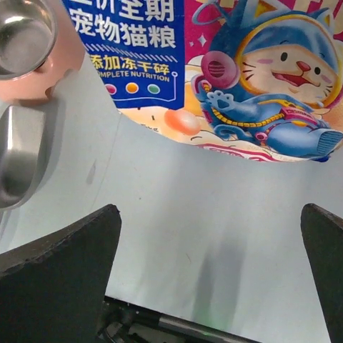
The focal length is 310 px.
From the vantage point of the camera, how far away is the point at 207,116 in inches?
11.60

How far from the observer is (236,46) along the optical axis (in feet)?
0.716

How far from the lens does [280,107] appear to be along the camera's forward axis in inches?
10.11

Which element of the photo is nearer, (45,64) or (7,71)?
(45,64)

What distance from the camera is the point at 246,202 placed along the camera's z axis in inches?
16.36

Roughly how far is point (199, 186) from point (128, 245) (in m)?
0.126

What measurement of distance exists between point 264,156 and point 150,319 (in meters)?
0.264

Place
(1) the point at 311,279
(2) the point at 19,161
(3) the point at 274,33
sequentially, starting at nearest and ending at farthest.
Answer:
(3) the point at 274,33 < (1) the point at 311,279 < (2) the point at 19,161

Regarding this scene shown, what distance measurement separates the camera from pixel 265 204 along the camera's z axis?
0.412 m

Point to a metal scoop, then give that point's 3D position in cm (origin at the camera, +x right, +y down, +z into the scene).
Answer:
[8, 161], at (-22.3, -1.4, 45.6)

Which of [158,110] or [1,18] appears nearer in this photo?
[158,110]

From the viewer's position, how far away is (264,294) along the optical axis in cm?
39.9

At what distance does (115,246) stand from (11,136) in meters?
0.366

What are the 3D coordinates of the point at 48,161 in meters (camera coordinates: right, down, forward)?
(-0.170, -0.013, 0.455)

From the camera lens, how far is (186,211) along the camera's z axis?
42.5 centimetres

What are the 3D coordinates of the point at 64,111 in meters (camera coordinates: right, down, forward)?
(-0.151, -0.086, 0.463)

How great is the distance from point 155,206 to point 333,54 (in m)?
0.301

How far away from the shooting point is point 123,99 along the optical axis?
298 millimetres
